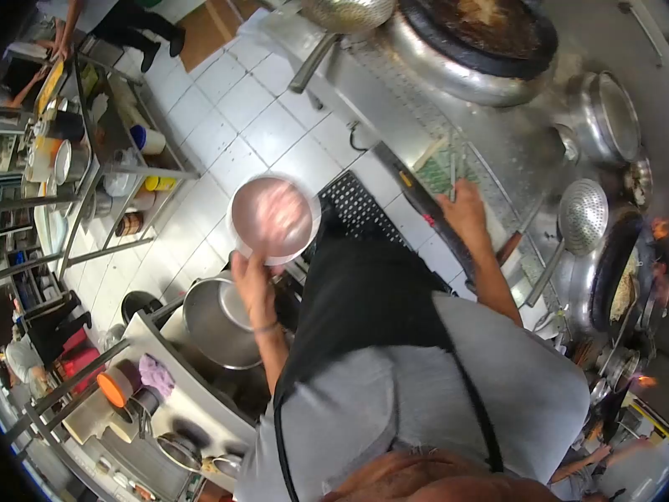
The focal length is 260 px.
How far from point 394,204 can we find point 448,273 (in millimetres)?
507

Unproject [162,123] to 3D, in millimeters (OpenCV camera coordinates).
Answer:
(-1208, -857, 1321)

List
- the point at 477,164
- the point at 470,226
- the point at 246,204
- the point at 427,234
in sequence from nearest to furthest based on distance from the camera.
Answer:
the point at 470,226, the point at 246,204, the point at 477,164, the point at 427,234

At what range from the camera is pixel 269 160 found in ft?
4.40

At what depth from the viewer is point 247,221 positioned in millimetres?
513

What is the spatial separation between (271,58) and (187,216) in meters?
1.10

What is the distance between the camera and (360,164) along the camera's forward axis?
131.1 centimetres

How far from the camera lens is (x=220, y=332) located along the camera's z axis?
105.8 cm

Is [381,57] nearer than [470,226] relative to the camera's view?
No

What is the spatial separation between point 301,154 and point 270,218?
95.0 cm

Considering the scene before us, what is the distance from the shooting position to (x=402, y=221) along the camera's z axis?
138.0cm

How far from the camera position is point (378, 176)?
1.32 m

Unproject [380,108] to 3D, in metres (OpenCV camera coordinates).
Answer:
(0.107, -0.345, 0.552)

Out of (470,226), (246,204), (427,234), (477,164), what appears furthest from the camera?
(427,234)

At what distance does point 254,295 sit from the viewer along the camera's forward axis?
0.45 meters

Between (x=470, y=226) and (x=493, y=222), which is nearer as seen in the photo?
(x=470, y=226)

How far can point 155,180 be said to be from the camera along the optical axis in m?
1.00

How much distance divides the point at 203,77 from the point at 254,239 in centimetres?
147.4

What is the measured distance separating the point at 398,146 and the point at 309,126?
2.910 ft

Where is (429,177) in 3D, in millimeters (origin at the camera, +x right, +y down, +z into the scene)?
(213, -166, 537)

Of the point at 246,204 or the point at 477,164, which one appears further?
the point at 477,164

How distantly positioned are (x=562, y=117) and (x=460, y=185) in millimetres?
609

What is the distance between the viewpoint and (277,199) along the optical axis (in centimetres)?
48.4
